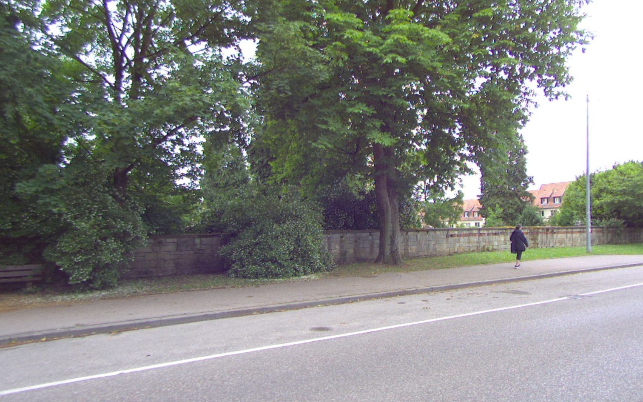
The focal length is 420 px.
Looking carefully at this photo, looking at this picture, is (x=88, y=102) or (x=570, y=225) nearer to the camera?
(x=88, y=102)

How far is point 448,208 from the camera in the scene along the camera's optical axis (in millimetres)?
63220

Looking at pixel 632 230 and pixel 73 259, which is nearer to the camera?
pixel 73 259

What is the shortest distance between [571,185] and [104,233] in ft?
130

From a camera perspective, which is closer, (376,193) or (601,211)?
(376,193)

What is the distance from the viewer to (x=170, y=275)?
12.2 m

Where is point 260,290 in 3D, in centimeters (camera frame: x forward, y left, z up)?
(991, 146, -206)

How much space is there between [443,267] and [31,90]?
12724 mm

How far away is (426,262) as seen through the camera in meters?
15.9

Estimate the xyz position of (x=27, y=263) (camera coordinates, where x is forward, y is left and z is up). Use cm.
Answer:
(1009, 733, -151)

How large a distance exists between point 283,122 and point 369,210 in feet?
24.3

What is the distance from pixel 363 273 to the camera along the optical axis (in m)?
13.0

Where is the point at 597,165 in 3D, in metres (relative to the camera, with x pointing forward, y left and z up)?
(37.77, -24.07, 2.93)

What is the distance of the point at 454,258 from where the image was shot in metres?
17.5

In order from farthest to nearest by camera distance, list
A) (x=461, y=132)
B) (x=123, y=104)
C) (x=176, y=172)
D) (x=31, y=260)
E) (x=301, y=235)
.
1. (x=461, y=132)
2. (x=176, y=172)
3. (x=301, y=235)
4. (x=31, y=260)
5. (x=123, y=104)

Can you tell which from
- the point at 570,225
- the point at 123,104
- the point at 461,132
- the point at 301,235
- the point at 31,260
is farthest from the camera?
the point at 570,225

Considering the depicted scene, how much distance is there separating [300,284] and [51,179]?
6129 millimetres

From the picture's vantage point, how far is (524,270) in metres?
13.9

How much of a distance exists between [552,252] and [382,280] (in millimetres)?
13145

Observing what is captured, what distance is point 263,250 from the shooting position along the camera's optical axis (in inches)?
492

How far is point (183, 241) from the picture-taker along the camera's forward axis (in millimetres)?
13773

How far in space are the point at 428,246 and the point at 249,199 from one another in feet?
32.4

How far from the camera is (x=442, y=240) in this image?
20873 mm
